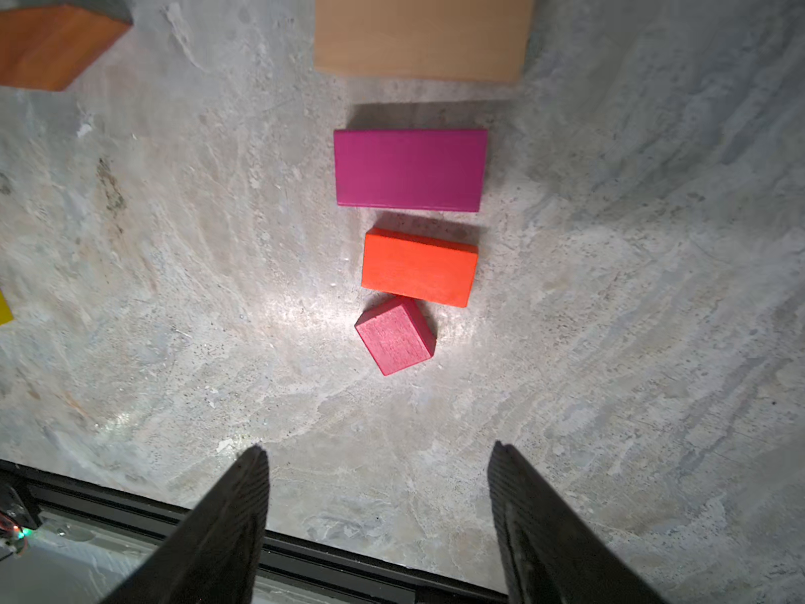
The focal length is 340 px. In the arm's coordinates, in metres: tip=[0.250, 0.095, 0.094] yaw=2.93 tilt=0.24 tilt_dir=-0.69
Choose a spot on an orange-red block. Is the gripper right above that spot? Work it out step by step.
Orange-red block: at (419, 266)
Where the gripper would land: (408, 350)
Offset right in the image: about 0.004 m
Offset up in the image: about 0.041 m
Image right, in the arm's axes = (cos(yaw), sin(yaw)) = (cos(2.93), sin(2.93)) = (-0.978, 0.210)
Image up, in the arm's axes = (-sin(yaw), cos(yaw)) = (-0.210, -0.978)
Move = offset right * image right + offset up * image up = 0.004 * (-0.978, 0.210) + 0.041 * (-0.210, -0.978) = (-0.013, -0.039) m
New position = tip + move = (0.250, 0.095) + (-0.013, -0.039) = (0.237, 0.056) m
Length of the move = sqrt((-0.013)^2 + (-0.039)^2) = 0.041 m
Lined up (within 0.02 m)? 0.041 >= 0.02, so no
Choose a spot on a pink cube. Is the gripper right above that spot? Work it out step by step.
Pink cube: at (395, 335)
Where the gripper would land: (408, 350)
Offset right in the image: about -0.007 m
Offset up in the image: about 0.007 m
Image right, in the arm's axes = (cos(yaw), sin(yaw)) = (cos(2.93), sin(2.93)) = (-0.978, 0.210)
Image up, in the arm's axes = (-sin(yaw), cos(yaw)) = (-0.210, -0.978)
Move = offset right * image right + offset up * image up = -0.007 * (-0.978, 0.210) + 0.007 * (-0.210, -0.978) = (0.005, -0.008) m
New position = tip + move = (0.250, 0.095) + (0.005, -0.008) = (0.255, 0.087) m
Length of the move = sqrt(0.005^2 + (-0.008)^2) = 0.009 m
Lined up (within 0.02 m)? 0.009 < 0.02, so yes
